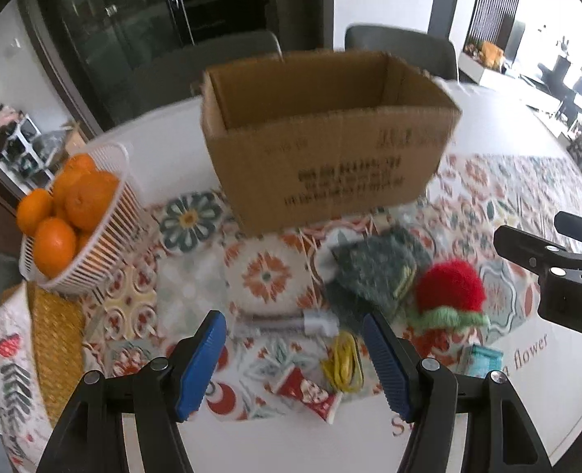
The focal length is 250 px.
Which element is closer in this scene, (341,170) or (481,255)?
(341,170)

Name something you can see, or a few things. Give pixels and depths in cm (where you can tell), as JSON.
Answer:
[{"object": "tube", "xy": [285, 324], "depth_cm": 23.4}, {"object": "red packet", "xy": [306, 392], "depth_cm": 19.9}, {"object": "open cardboard box", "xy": [330, 144], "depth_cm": 19.3}, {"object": "yellow band", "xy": [343, 361]}]

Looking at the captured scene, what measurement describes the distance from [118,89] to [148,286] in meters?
1.524

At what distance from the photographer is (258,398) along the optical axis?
21.4 centimetres

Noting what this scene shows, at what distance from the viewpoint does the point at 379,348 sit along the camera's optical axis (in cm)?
9.2

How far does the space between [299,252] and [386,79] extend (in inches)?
10.41

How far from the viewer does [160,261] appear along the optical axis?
0.963 ft

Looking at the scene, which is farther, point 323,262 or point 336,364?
point 323,262

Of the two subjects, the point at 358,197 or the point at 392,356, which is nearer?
the point at 392,356

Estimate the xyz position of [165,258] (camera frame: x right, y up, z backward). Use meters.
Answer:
(-0.162, -0.026, -0.296)

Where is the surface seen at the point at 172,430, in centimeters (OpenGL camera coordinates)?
(-3.2, -5.0, -4.6)

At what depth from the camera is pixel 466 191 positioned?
1.047 ft

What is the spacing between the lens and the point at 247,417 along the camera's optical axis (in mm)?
204

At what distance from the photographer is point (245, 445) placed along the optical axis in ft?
0.617

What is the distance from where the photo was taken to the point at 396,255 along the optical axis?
244 millimetres

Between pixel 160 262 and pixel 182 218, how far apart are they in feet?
0.221

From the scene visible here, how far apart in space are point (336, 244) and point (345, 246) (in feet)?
0.067

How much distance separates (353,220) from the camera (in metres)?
0.303
